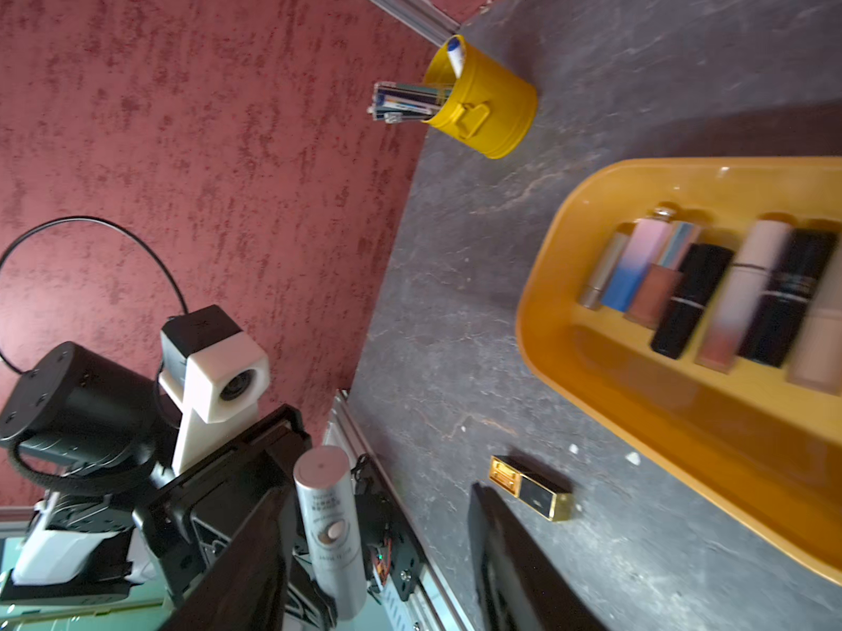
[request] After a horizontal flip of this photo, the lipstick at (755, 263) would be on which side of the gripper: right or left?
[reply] Left
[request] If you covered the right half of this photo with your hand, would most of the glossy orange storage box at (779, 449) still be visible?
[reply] No
